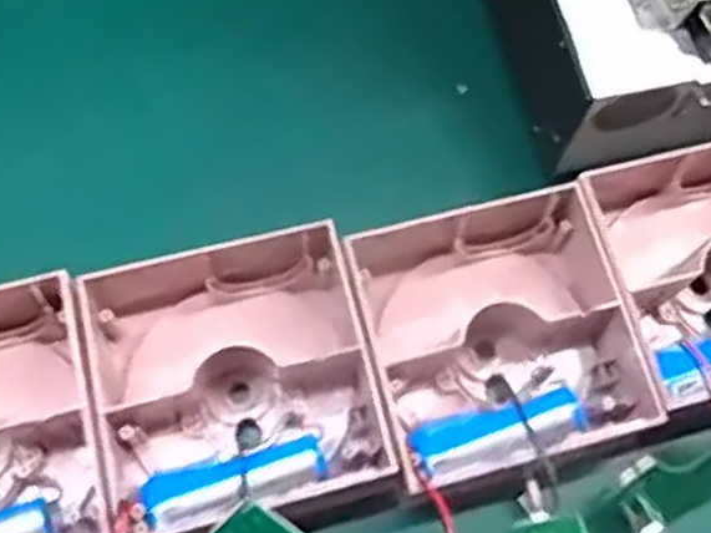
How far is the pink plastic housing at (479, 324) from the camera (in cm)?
39.6
